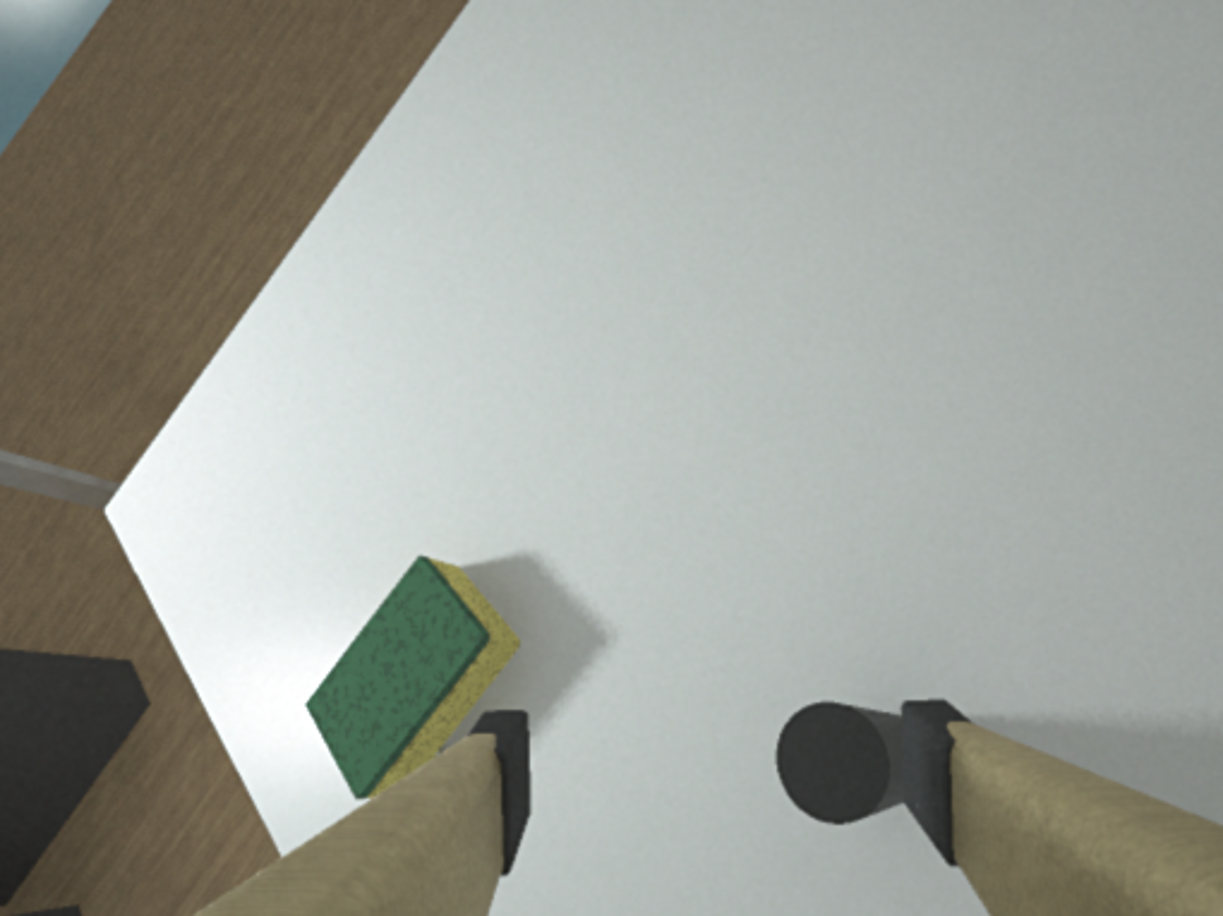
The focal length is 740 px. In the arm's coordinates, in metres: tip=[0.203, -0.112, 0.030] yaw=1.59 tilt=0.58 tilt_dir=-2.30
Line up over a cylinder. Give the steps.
Cylinder: at (842, 761)
Where the gripper would land: (817, 753)
Offset right in the image ≈ 0.007 m
Offset up in the image ≈ -0.002 m
Image right, in the arm's axes = (cos(yaw), sin(yaw)) = (cos(1.59), sin(1.59)) = (-0.019, 1.000)
Image up, in the arm's axes = (-sin(yaw), cos(yaw)) = (-1.000, -0.019)
Move = offset right * image right + offset up * image up = 0.007 * (-0.019, 1.000) + (-0.002) * (-1.000, -0.019) = (0.002, 0.007) m
Goal = tip + move = (0.203, -0.112) + (0.002, 0.007) = (0.205, -0.105) m
Distance to move = sqrt(0.002^2 + 0.007^2) = 0.007 m
Lined up before the move (within 0.02 m)? 0.007 < 0.02, so yes
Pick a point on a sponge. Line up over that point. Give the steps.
Sponge: at (408, 677)
Where the gripper would land: (817, 753)
Offset right in the image ≈ -0.206 m
Offset up in the image ≈ 0.037 m
Image right, in the arm's axes = (cos(yaw), sin(yaw)) = (cos(1.59), sin(1.59)) = (-0.019, 1.000)
Image up, in the arm's axes = (-sin(yaw), cos(yaw)) = (-1.000, -0.019)
Move = offset right * image right + offset up * image up = -0.206 * (-0.019, 1.000) + 0.037 * (-1.000, -0.019) = (-0.033, -0.207) m
Goal = tip + move = (0.203, -0.112) + (-0.033, -0.207) = (0.170, -0.319) m
Distance to move = sqrt((-0.033)^2 + (-0.207)^2) = 0.210 m
Lined up before the move (within 0.02 m)? 0.210 >= 0.02, so no
